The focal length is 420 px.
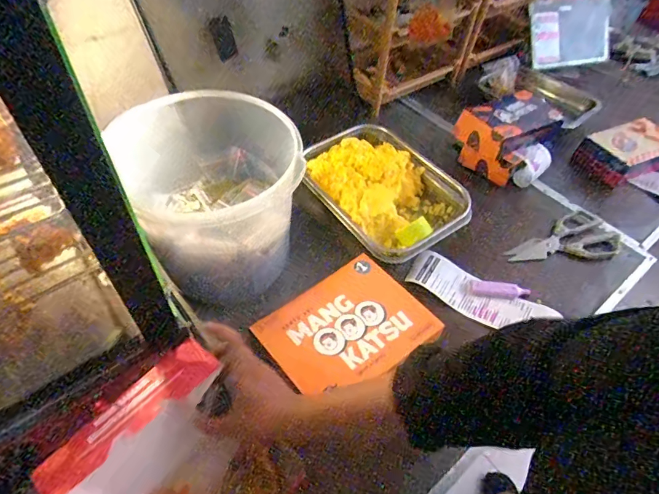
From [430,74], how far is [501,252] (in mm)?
499

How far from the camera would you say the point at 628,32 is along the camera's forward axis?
43.81 inches

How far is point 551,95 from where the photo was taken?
3.384 feet

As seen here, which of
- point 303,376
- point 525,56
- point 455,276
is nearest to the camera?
point 303,376

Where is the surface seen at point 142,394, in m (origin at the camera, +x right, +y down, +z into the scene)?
(-0.184, 0.145, 0.414)

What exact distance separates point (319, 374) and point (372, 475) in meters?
0.128

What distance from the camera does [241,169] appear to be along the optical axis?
27.13 inches

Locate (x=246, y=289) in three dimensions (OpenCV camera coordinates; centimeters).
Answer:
(-12.3, 6.3, 62.1)

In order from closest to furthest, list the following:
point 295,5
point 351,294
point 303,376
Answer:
1. point 303,376
2. point 351,294
3. point 295,5

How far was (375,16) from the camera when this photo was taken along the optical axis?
857mm

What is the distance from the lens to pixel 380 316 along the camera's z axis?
59.2cm

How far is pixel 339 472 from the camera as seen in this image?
1.540 feet

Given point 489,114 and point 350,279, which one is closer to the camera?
point 350,279

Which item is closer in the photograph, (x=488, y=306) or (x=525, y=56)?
(x=488, y=306)

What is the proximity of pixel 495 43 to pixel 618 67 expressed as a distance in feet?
1.225

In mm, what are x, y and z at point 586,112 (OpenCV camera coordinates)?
(586, -308, 958)

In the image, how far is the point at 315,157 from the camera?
2.598 ft

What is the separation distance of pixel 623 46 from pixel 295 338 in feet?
4.010

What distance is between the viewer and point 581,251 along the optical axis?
72.9 cm

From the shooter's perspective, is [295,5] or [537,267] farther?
[295,5]

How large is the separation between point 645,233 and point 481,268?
13.06 inches

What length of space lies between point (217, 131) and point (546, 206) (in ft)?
1.994

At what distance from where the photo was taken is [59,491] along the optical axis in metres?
0.350
